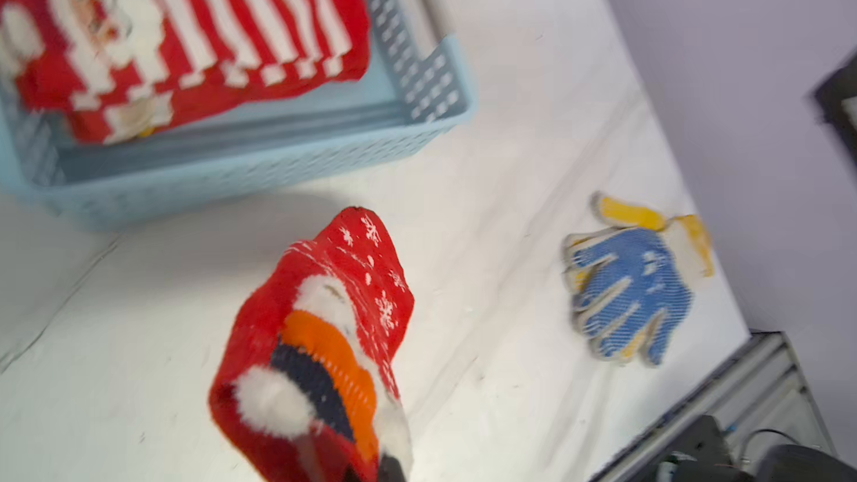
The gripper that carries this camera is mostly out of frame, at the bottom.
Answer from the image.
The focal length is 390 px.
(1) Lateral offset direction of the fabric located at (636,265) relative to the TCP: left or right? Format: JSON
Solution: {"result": "right"}
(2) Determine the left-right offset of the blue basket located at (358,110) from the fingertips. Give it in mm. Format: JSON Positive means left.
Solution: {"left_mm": 18}
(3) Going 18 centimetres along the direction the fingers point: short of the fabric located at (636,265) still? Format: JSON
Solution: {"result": true}
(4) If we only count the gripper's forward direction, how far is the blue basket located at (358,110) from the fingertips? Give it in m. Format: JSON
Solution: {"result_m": 0.310}
